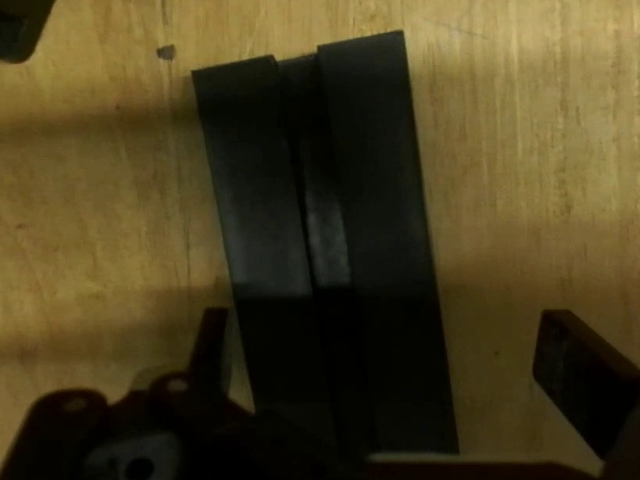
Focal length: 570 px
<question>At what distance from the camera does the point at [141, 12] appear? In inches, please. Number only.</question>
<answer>7.2</answer>
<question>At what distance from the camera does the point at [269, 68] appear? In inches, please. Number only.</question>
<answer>6.7</answer>
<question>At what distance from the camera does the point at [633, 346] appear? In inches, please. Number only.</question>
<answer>7.8</answer>
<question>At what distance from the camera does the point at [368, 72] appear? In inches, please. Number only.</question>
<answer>6.8</answer>
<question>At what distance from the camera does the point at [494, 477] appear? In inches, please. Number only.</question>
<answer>3.7</answer>
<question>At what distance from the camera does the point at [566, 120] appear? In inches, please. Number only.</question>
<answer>7.4</answer>
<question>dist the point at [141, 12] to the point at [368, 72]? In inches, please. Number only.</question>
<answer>3.0</answer>
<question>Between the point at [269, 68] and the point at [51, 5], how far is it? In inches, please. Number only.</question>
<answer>3.1</answer>
